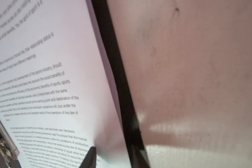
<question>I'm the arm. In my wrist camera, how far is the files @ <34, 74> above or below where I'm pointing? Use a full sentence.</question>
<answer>The gripper's vertical error to the files @ <34, 74>, expressed in its own frame, is 0.053 metres up.</answer>
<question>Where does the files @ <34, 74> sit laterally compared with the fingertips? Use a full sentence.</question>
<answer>The side-to-side move that centers the gripper on the files @ <34, 74> is 0.065 metres left.</answer>
